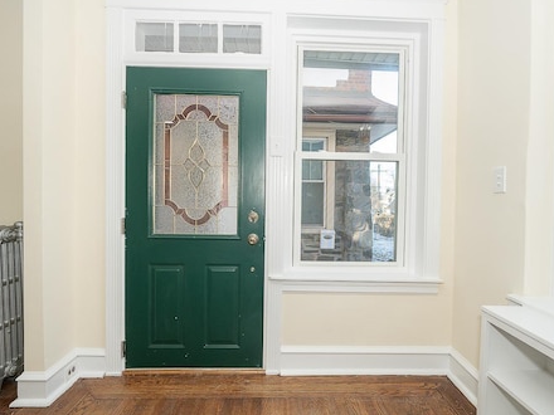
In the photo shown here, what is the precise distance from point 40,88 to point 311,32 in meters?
1.75

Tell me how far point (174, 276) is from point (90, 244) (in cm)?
61

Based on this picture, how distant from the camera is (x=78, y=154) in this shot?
8.44 ft

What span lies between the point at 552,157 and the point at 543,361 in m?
1.02

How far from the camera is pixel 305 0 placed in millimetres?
2528

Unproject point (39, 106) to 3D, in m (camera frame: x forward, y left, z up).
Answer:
(2.22, 1.37, 0.58)

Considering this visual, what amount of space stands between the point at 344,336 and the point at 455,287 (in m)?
0.86

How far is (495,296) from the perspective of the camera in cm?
207

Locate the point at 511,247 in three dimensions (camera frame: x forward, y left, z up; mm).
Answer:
(1936, -1276, -216)

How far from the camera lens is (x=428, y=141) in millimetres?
2533

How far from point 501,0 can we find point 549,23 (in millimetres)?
352

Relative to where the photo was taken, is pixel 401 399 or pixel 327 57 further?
pixel 327 57

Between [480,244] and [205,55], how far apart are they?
2180mm

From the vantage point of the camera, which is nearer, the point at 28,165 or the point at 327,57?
the point at 28,165

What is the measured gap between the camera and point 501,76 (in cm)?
206

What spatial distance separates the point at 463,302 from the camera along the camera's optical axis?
7.89 ft

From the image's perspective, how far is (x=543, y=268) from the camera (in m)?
1.84

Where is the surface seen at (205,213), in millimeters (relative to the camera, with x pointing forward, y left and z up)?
(2608, 490, -42)

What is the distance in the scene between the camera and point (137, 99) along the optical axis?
2.57 metres

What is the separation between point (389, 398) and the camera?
224cm
